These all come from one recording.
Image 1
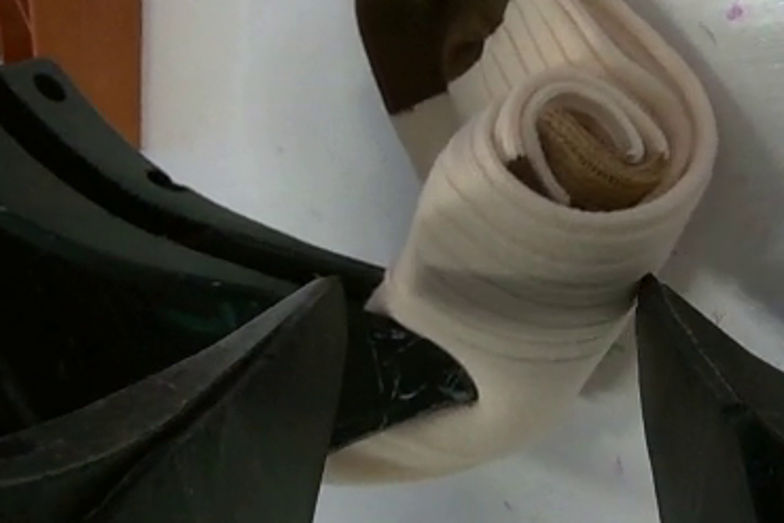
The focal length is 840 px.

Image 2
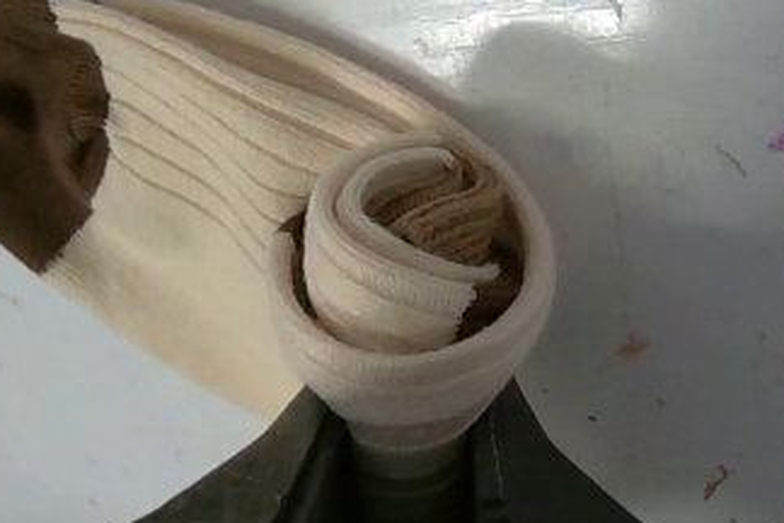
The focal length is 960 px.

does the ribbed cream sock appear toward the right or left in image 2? left
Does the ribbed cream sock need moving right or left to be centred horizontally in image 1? left
